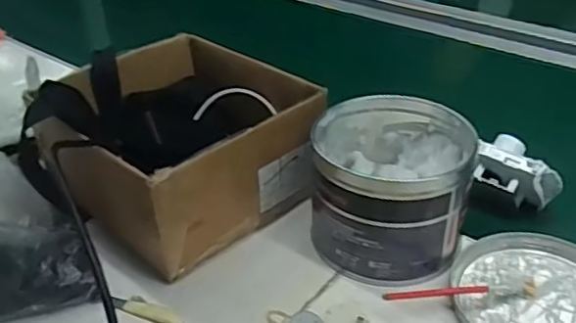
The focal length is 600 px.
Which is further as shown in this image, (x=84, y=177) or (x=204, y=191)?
(x=84, y=177)

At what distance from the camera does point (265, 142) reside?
1.599 ft

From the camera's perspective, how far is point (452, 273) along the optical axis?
47.1 centimetres

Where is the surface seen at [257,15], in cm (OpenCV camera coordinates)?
(-6.1, -28.9, 118.1)

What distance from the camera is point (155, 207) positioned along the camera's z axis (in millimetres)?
433

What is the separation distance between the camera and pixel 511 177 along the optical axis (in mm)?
523

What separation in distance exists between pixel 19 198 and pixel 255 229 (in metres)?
0.191

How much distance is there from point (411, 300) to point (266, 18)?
0.817 m

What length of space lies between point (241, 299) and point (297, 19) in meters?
0.739

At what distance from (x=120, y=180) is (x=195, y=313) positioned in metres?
0.116

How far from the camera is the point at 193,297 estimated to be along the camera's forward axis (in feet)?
1.533

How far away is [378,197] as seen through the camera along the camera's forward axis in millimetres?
442

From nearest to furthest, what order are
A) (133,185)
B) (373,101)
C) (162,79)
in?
(133,185), (373,101), (162,79)

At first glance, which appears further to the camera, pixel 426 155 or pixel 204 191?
pixel 426 155

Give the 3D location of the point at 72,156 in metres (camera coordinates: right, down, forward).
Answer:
(-0.180, -0.005, 0.502)

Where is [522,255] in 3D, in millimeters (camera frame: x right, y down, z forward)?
(193, 78, 493)

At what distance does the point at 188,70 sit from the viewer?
639 mm

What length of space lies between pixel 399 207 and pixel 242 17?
86.5 centimetres

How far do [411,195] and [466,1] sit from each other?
1267 mm

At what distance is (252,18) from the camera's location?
1198 mm

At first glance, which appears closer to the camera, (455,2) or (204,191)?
(204,191)

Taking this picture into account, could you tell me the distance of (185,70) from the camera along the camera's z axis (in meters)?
0.637

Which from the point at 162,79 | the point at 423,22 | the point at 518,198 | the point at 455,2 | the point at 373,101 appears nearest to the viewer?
the point at 373,101
